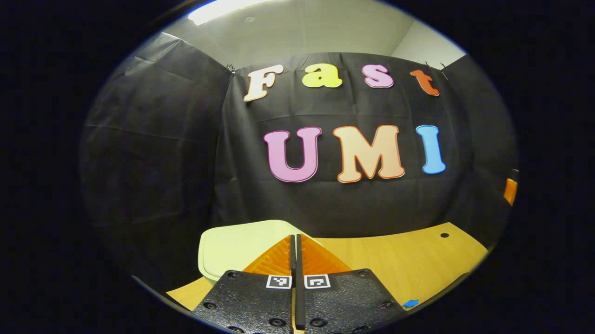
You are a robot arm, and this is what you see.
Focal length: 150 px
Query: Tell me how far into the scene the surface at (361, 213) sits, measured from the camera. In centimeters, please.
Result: 61.8 cm or so.
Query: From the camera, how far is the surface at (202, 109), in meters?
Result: 0.612 m or so.
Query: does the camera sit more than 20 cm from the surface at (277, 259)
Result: no
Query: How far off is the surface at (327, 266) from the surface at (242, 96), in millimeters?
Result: Looks like 1002 mm.
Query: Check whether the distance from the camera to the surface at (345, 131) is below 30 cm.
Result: no
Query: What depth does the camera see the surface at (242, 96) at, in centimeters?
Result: I'd estimate 79.0 cm.
